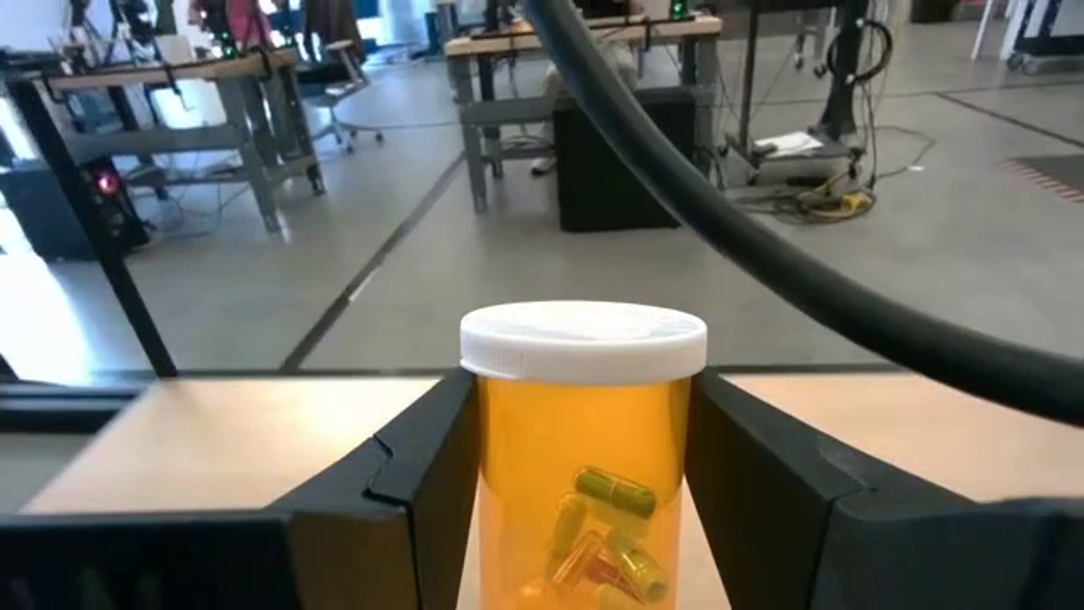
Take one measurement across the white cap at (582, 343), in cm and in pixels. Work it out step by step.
True size ≈ 4.1 cm
Edges: (461, 343), (705, 343)
Size in pixels = 705 − 461 = 244 px
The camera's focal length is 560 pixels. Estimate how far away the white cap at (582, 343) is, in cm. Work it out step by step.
Depth = focal length × true size / size in pixels = 560 × 4.1 / 244 = 9.4 cm
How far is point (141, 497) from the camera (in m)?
0.197
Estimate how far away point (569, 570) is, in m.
0.089
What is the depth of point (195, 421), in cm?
23.1
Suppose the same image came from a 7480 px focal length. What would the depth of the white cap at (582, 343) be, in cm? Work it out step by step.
Depth = focal length × true size / size in pixels = 7480 × 4.1 / 244 = 125.7 cm
